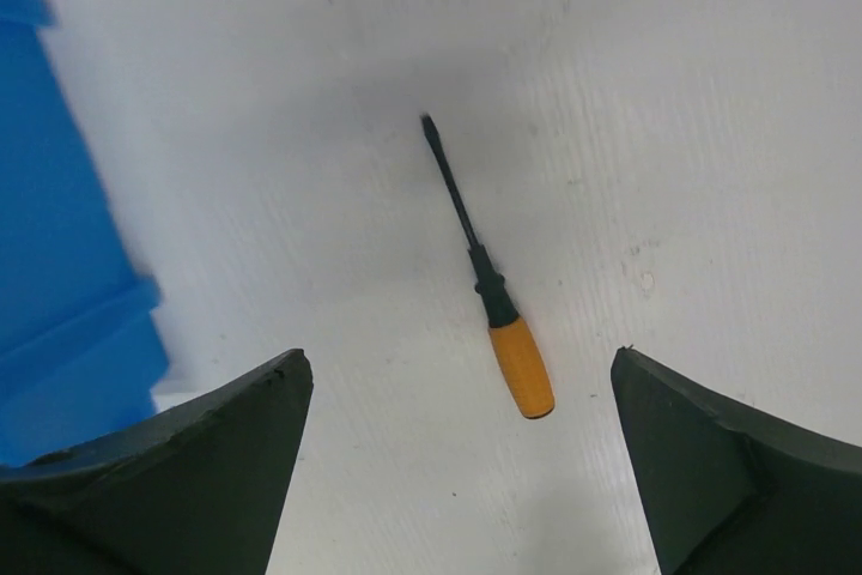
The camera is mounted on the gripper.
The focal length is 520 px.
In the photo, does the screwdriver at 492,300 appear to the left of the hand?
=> No
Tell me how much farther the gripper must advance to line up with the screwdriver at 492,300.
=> 0.083 m in the pointing direction.
